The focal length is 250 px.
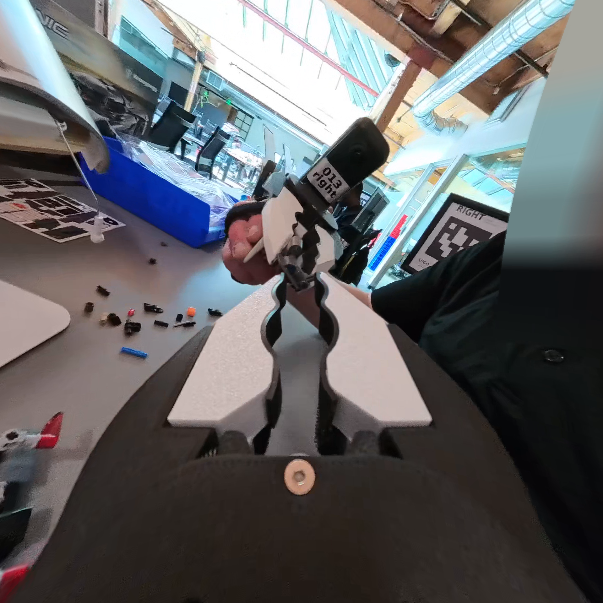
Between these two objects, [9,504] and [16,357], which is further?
[16,357]

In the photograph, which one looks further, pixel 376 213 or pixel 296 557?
pixel 376 213

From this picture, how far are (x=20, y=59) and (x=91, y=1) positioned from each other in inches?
31.78

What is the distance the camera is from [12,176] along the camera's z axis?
42.1cm

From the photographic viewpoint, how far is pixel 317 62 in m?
4.986

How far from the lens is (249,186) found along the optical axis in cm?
473.9

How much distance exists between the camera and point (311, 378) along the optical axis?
0.380 m

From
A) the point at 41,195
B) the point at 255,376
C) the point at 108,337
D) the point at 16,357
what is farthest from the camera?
the point at 41,195

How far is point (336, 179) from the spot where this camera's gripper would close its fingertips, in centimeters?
15.7

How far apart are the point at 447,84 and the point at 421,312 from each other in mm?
3772

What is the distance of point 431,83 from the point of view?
353.3cm

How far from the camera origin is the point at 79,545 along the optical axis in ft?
0.144

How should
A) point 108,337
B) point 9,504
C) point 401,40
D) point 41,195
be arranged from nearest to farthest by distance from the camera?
point 9,504, point 108,337, point 41,195, point 401,40

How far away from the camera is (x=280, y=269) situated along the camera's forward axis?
0.268 m

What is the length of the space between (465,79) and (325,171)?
3.602 m

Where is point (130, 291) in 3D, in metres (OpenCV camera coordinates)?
(-0.228, -0.013, 0.337)

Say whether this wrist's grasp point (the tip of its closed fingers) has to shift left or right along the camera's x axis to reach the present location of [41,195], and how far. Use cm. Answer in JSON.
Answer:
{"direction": "left", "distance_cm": 42.8}

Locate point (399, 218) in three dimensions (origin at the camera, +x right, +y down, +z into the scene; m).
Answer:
(1.867, -1.596, 4.843)

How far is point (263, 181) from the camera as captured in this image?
6.155 ft

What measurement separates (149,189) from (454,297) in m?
0.587

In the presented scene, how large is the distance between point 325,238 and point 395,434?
187 millimetres

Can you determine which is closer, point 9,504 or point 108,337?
point 9,504

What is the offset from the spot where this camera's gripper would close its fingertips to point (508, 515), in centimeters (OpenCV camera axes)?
(3.9, 5.5, -10.4)

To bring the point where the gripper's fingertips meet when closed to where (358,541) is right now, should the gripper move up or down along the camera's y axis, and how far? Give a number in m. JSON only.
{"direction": "down", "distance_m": 0.055}

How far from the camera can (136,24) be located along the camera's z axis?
184.10 inches

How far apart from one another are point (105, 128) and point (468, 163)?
191.47 inches

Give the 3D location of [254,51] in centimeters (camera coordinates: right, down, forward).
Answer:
(-91.9, -487.1, 492.0)
